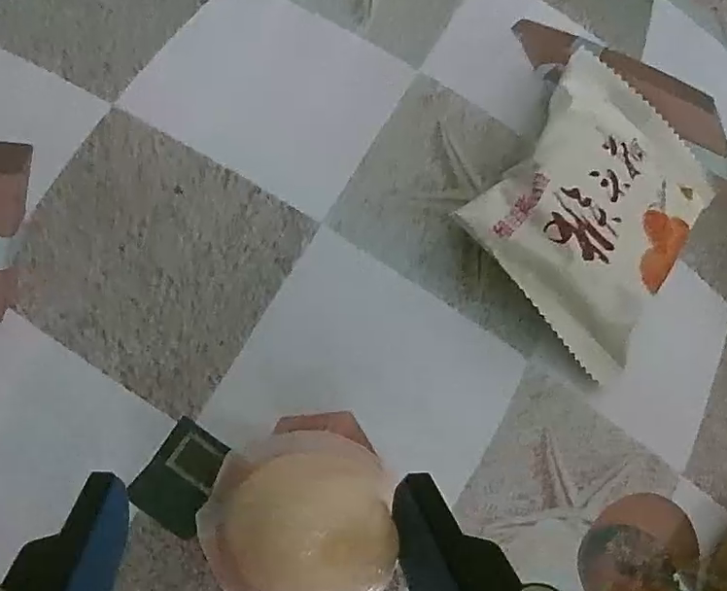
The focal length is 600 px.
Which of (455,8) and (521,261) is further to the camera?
(455,8)

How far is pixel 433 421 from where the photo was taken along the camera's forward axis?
0.147m

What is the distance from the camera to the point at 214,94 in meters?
0.156

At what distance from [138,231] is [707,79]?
224 mm

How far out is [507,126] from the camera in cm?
17.4

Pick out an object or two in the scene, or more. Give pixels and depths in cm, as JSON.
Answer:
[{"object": "checkered tablecloth", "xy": [160, 249], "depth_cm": 14.2}]

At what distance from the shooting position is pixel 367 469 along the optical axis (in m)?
0.116

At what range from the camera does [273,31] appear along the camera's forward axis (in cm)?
16.5

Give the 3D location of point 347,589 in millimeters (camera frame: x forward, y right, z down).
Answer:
(102, -1, 54)

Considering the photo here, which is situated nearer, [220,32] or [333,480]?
[333,480]

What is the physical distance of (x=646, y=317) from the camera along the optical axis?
0.170 metres

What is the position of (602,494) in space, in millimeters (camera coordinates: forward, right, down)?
(153, 69, 54)

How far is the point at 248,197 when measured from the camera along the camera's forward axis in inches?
5.91

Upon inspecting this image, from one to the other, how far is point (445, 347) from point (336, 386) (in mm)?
30

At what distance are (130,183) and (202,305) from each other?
3.8 cm

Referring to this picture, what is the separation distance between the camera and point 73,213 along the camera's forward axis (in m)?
0.139

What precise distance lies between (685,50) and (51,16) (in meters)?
0.237

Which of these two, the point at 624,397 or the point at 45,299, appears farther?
the point at 624,397
